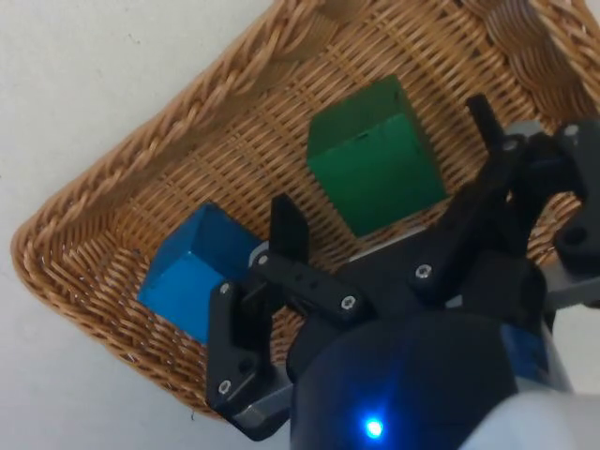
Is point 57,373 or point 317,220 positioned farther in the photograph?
point 57,373

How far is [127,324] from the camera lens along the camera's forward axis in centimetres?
34.3

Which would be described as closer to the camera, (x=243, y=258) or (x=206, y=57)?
(x=206, y=57)

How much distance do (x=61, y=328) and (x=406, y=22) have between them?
320mm

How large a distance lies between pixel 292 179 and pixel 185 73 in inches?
3.20

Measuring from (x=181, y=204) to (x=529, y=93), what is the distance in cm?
20.0

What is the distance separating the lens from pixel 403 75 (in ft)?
0.946

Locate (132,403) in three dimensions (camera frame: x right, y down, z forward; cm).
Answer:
(-13.9, 13.9, 47.3)

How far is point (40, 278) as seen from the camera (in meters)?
0.311

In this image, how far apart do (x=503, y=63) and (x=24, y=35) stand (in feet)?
0.799

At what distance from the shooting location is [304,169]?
322mm

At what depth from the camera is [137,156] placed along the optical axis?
268mm

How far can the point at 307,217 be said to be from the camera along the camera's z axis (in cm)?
33.9

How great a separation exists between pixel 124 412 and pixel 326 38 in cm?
35.6

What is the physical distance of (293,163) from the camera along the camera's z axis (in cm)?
32.0

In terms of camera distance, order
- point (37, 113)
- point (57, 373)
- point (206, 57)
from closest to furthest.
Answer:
point (206, 57), point (37, 113), point (57, 373)

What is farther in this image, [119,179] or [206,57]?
[206,57]

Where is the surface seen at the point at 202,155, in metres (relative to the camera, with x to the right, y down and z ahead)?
(-0.056, -0.045, 0.321)

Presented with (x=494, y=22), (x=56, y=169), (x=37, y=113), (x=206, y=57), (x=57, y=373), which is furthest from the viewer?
(x=57, y=373)

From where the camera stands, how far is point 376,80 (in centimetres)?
29.0

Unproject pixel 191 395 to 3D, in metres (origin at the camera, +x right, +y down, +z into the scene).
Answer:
(-0.070, 0.101, 0.361)

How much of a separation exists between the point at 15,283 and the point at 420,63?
0.305 m

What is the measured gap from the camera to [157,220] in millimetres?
346
